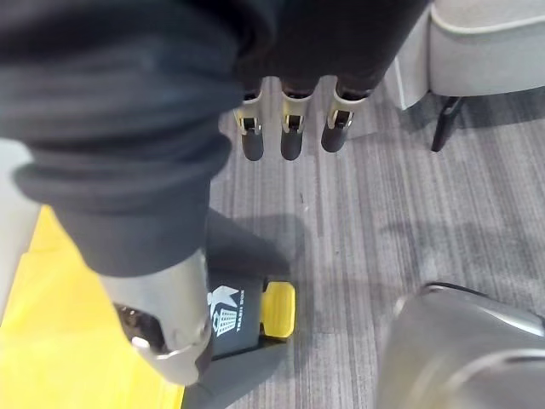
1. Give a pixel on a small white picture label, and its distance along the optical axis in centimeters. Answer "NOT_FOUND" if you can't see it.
(226, 316), 35.2 centimetres
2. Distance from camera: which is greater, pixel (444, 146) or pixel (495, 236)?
Pixel (444, 146).
